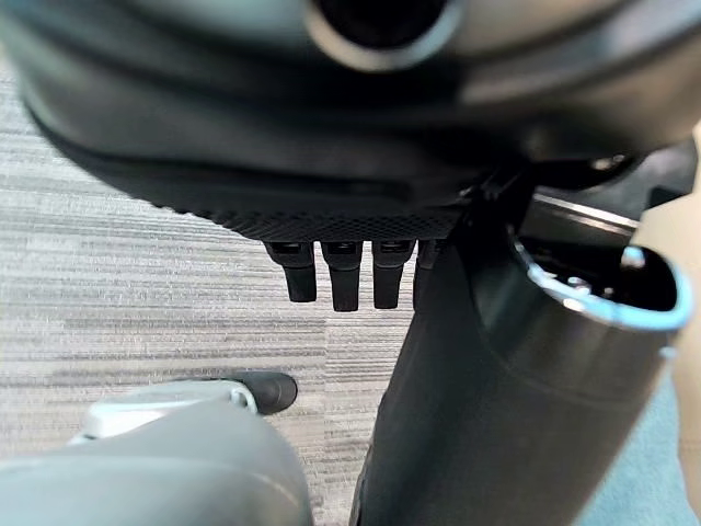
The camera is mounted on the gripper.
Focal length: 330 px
**Question:** Which of the two, the point at (422, 498) or the point at (597, 164), is further from the camera?
**Answer:** the point at (422, 498)

**Question:** Is the point at (342, 396) nearer to the point the photo was taken from than the point at (632, 427)?
**Answer:** nope

**Question:** Which one's nearer, the point at (65, 411) or the point at (424, 455)?
**Answer:** the point at (424, 455)

